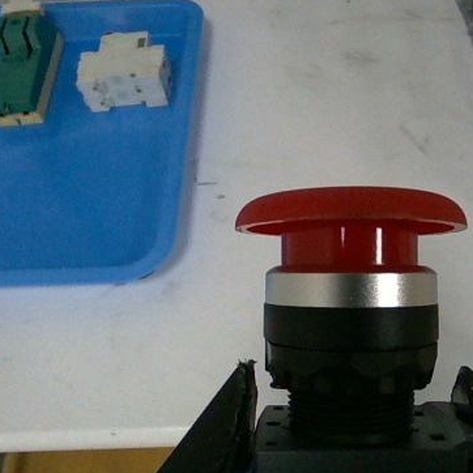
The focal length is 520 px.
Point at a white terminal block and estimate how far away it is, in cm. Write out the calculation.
Pixel: (124, 72)
Endpoints: (77, 74), (169, 68)
Size in pixels = √((169 - 77)² + (74 - 68)²) = 92 px
Actual size ≈ 8.5 cm
Distance = focal length × actual size / size in pixels = 520 × 8.5 / 92 = 48.0 cm
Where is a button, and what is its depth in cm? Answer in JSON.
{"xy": [350, 314], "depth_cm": 7.6}
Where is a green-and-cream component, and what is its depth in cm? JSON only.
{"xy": [17, 59], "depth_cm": 51.2}
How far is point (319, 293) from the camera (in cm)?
7.8
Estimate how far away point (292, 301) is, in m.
0.080
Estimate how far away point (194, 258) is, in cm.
41.3
